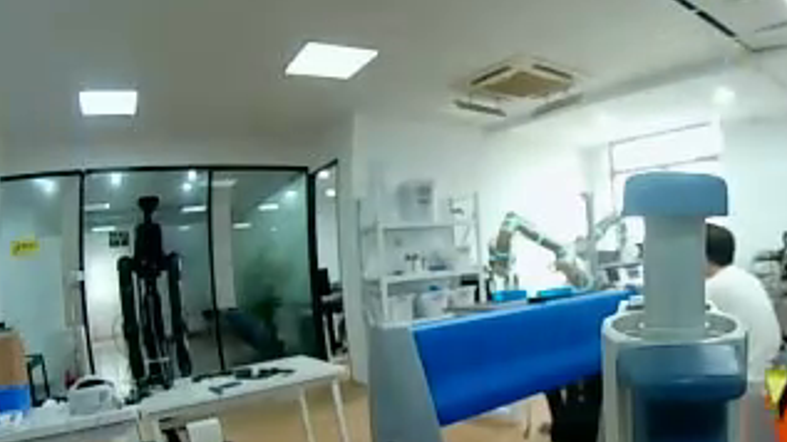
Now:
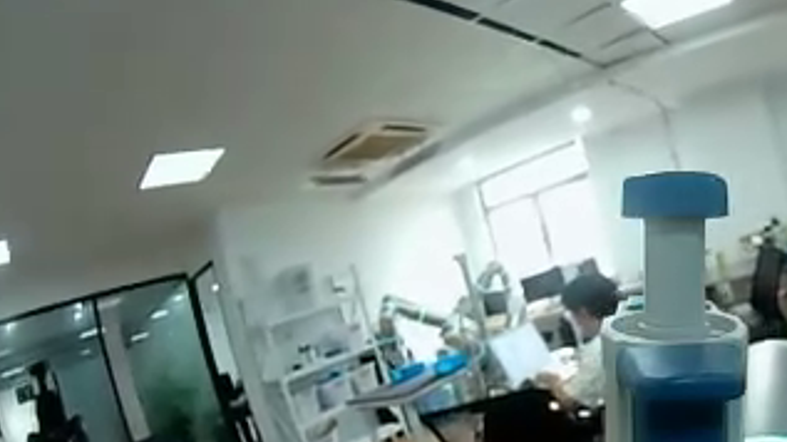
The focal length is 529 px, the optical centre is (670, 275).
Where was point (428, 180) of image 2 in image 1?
[565, 129]
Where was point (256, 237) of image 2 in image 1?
[387, 146]
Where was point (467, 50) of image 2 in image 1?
[630, 7]
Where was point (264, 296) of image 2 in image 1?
[383, 201]
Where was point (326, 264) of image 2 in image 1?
[450, 185]
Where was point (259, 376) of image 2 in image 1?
[360, 272]
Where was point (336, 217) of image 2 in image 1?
[468, 145]
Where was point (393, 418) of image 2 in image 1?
hidden
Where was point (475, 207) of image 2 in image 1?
[604, 167]
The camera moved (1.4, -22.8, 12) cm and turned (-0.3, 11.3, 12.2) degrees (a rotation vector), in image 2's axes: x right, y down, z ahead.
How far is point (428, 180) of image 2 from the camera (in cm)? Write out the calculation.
Same point in image 1: (565, 129)
Lens distortion: too large to triangulate
Depth ≈ 522.2 cm
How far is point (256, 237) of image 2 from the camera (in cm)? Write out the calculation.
Same point in image 1: (387, 146)
Lens distortion: too large to triangulate
Depth ≈ 370.5 cm
